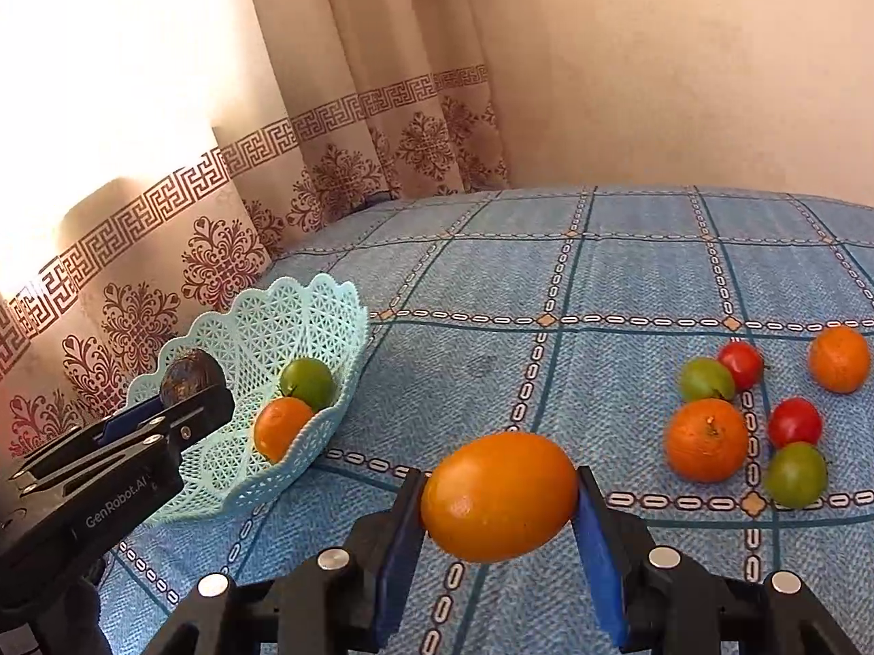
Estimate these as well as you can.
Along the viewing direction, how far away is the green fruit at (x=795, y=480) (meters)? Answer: 0.139
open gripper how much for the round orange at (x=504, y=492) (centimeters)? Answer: 4.1
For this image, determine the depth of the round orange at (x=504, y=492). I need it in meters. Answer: 0.099
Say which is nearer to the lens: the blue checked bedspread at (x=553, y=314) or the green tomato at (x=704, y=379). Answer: green tomato
